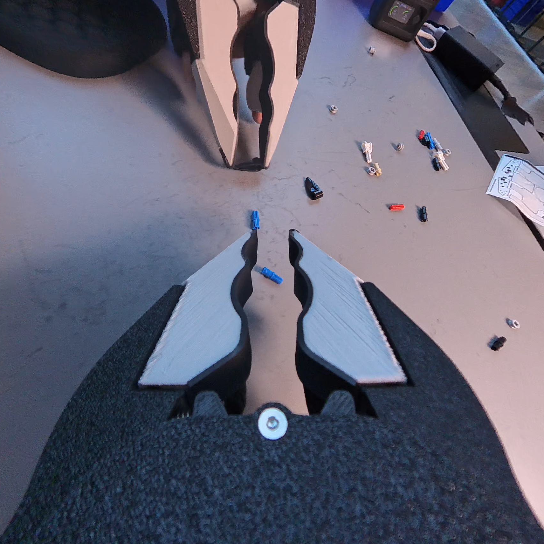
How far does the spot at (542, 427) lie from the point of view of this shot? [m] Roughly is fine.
About 0.20 m.
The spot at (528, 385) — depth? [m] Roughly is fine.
It's 0.21 m away.
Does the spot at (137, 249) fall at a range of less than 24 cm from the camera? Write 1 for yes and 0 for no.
1
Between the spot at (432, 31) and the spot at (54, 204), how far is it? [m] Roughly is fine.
They're about 0.60 m apart.
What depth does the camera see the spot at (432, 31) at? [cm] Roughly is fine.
About 41 cm from the camera.
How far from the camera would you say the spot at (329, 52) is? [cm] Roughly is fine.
Roughly 31 cm from the viewpoint.
